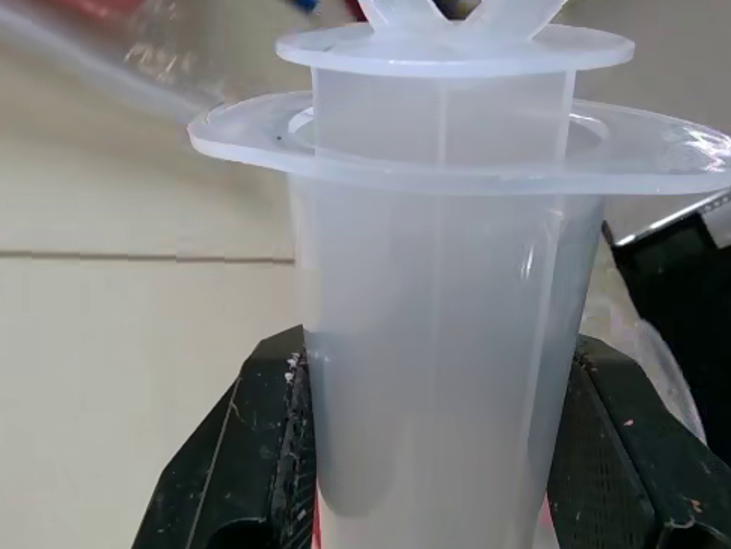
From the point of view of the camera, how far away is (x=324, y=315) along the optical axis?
0.243ft

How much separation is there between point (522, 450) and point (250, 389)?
36 millimetres

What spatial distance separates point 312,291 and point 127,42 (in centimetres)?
19.4

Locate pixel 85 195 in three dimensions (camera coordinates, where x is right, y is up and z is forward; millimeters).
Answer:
(-99, 28, 208)

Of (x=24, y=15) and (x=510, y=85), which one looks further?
(x=24, y=15)

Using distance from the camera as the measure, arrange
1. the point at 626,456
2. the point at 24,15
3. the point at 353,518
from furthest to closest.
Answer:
the point at 24,15, the point at 353,518, the point at 626,456

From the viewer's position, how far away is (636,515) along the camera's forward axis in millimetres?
58

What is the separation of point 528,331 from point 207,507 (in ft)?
0.133

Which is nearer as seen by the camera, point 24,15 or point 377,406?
point 377,406

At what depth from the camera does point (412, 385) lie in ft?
0.234

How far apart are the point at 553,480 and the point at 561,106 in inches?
2.01

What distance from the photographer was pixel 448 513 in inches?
3.10

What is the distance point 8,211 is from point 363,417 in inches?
6.32

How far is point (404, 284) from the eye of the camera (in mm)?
67

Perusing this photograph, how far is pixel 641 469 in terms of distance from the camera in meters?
0.060

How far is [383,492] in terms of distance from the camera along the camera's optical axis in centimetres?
7.9

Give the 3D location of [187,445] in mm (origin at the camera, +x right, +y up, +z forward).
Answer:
(-20, -19, 65)

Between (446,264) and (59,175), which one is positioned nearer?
(446,264)

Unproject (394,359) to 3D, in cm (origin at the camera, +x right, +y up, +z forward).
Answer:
(0.3, -1.0, 7.1)

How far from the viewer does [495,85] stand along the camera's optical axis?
64mm

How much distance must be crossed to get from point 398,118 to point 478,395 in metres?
0.034

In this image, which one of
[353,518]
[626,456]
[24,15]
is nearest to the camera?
[626,456]

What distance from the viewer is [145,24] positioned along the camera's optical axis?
8.97 inches
